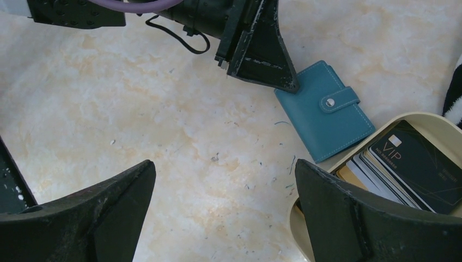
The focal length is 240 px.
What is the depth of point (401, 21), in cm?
29.1
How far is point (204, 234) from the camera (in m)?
0.304
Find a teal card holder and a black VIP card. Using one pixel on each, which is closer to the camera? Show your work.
Teal card holder: pixel (332, 125), depth ≈ 26.8 cm
Black VIP card: pixel (429, 174), depth ≈ 22.5 cm
Depths: 22.5 < 26.8
Closer to the camera: black VIP card
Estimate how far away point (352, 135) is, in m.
0.260
